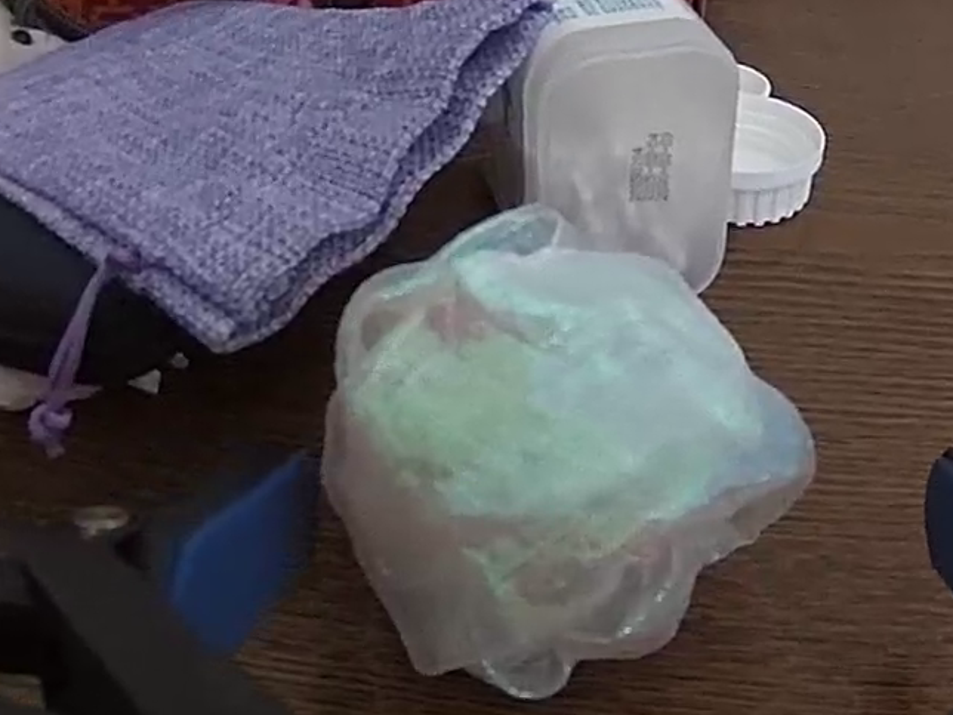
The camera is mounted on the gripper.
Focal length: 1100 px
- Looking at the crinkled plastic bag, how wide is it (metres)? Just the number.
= 0.053
